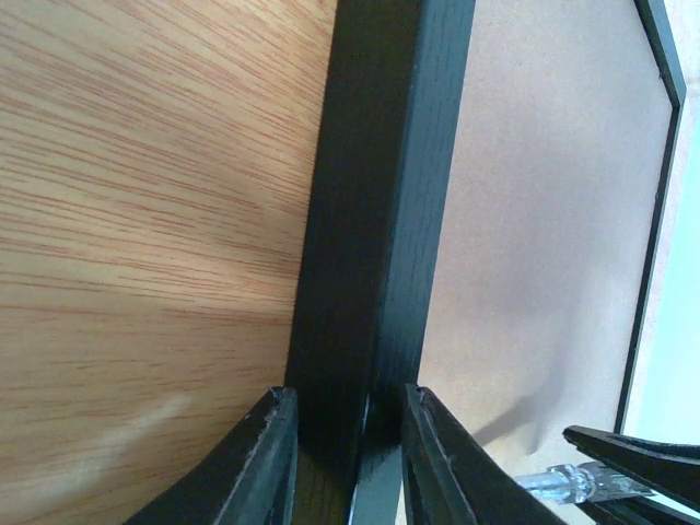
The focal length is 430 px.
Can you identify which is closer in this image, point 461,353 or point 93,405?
point 93,405

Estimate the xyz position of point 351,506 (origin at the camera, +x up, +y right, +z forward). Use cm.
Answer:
(-5.1, 0.1, 8.7)

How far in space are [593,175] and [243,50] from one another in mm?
195

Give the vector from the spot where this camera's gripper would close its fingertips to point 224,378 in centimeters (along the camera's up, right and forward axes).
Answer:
(0.9, -2.6, -0.6)

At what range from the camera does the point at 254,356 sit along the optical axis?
9.4 cm

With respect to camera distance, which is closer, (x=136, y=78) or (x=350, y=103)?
(x=136, y=78)

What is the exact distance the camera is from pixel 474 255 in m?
0.139

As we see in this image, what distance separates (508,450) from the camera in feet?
0.594

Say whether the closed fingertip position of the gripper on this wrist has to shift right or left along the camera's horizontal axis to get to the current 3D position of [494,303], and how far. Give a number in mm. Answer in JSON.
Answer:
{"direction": "right", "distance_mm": 53}

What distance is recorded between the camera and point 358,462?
8.7 centimetres

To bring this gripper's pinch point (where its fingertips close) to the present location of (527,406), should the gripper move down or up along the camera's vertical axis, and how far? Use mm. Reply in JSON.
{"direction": "down", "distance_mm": 33}

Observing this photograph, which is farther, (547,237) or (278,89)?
(547,237)

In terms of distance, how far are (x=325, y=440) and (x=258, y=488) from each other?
2.9cm

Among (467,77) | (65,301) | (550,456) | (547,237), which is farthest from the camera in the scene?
(550,456)

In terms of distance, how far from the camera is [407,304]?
9.0 centimetres

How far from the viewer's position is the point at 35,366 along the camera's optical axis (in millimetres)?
64

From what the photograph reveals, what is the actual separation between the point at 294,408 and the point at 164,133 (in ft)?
0.189

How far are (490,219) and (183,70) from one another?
0.347ft

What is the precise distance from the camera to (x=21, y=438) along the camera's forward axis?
0.211 ft

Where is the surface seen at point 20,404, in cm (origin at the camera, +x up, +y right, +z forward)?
(-2.2, -4.9, 6.4)

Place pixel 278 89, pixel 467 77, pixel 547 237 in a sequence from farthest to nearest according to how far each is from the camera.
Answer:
pixel 547 237, pixel 467 77, pixel 278 89

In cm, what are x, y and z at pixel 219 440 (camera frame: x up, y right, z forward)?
(-3.8, -2.7, 9.0)

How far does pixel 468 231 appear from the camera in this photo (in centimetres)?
13.5

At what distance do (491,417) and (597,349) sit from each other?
5.55 inches

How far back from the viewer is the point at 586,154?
0.666 feet

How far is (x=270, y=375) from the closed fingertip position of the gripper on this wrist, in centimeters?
2.0

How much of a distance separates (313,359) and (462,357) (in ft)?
0.223
